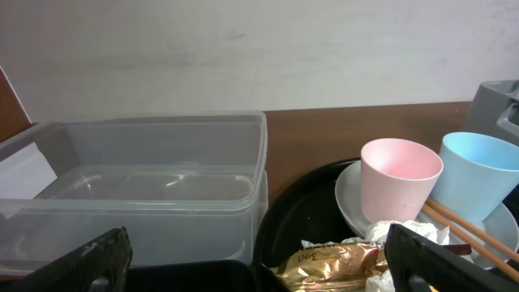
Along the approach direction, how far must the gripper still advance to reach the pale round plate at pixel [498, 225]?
0.147 meters
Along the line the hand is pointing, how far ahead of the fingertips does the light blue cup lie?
0.156 meters
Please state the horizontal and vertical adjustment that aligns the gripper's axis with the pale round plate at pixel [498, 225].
Right by 0.260 meters / down by 0.130 meters
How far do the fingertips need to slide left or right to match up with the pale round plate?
Right by 0.260 meters
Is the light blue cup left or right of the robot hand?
Right
